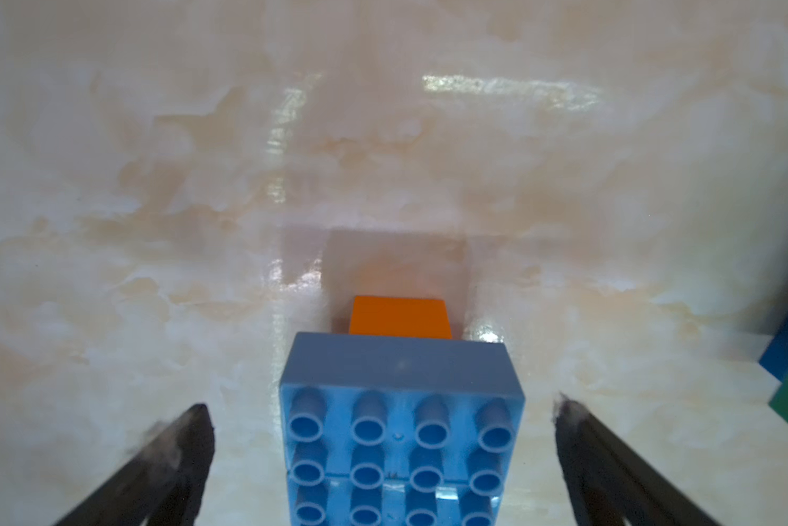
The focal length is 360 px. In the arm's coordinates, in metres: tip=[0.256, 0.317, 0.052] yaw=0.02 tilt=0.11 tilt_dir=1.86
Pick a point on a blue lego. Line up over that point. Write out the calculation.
Blue lego: at (398, 443)
Where the gripper would land: (377, 431)
Gap right in the picture ~ 0.005 m
Gap up in the picture ~ 0.002 m
Picture right, in the arm's axes = (cos(yaw), sin(yaw)) = (cos(0.02), sin(0.02)) = (1.000, 0.020)
Picture up, in the arm's axes = (-sin(yaw), cos(yaw)) = (-0.020, 1.000)
Move = gap right * picture right + gap up * picture up = 0.005 * (1.000, 0.020) + 0.002 * (-0.020, 1.000) = (0.005, 0.002) m
Target = tip + move = (0.256, 0.317) + (0.005, 0.002) = (0.261, 0.319) m
Length of the move = sqrt(0.005**2 + 0.002**2) = 0.005 m
Lined up to begin with (within 0.02 m)? 0.005 < 0.02, so yes
